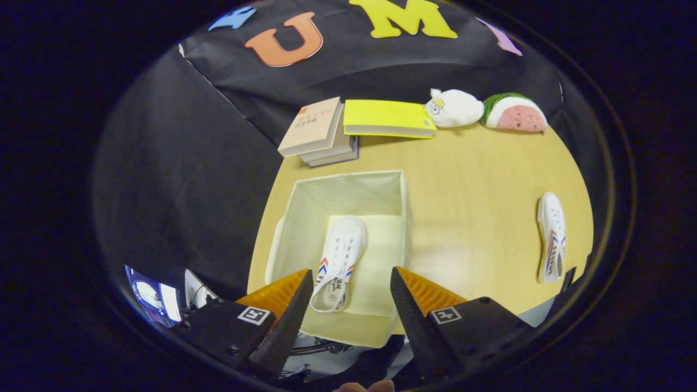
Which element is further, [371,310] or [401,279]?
[371,310]

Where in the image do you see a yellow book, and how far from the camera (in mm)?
[387, 118], 410 mm

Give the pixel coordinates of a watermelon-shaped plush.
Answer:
(515,112)

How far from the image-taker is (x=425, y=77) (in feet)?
1.45

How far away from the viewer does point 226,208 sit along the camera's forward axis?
62.3 centimetres

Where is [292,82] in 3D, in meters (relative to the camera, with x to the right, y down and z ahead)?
(-0.244, -0.539, 0.512)

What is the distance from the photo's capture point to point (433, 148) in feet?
1.41

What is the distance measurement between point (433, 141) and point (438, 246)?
333 millimetres

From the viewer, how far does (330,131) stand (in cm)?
40.7

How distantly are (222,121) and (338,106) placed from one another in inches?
21.63

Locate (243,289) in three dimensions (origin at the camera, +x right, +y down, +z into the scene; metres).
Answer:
(-0.568, 0.530, 0.652)

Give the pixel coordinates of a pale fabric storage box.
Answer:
(294, 206)

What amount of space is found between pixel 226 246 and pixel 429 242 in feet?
2.61

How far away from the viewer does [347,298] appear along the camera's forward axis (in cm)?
29.2

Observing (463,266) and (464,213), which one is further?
(464,213)

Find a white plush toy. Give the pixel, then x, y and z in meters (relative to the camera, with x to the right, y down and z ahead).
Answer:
(453, 108), at (0.271, -0.285, 0.350)

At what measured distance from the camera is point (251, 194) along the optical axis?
29.17 inches

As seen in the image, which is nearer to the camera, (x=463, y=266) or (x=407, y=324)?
(x=407, y=324)

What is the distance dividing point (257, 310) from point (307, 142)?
0.40 metres

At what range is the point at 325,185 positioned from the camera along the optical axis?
0.28 m

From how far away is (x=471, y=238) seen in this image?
27.9 centimetres
